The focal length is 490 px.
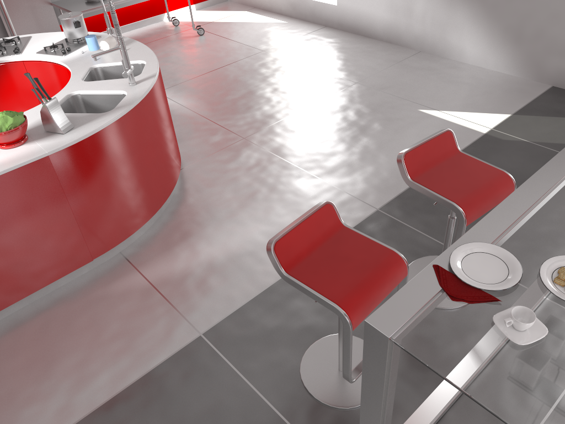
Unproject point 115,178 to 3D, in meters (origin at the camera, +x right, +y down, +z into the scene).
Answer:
(-1.02, -0.21, 2.97)

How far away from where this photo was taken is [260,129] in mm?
4437

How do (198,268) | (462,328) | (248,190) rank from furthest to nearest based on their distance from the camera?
(248,190), (198,268), (462,328)

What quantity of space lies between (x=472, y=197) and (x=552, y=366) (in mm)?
1116

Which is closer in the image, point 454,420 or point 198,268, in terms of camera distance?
point 454,420

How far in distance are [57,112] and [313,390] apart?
2.02m

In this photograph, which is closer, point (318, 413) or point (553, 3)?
point (318, 413)

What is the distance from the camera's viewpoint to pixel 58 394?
8.01 feet

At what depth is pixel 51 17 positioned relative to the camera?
233 inches

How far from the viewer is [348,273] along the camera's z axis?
1.93m

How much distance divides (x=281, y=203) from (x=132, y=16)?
4856 millimetres

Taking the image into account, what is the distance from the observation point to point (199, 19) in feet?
23.7

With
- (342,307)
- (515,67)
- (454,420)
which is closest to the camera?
(342,307)

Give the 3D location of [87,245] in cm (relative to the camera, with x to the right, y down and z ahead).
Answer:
(-119, 20, 300)

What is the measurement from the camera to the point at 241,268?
10.0ft

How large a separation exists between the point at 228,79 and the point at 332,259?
3838 millimetres

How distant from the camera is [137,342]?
2.66 metres

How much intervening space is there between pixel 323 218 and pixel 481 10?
3.88m

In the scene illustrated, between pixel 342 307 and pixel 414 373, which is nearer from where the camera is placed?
pixel 342 307

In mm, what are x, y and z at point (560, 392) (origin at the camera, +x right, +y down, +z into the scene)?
(683, 444, 1203)

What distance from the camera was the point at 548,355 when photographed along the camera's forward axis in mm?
1286

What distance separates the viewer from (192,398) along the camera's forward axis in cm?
237

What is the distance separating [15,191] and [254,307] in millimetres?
1418
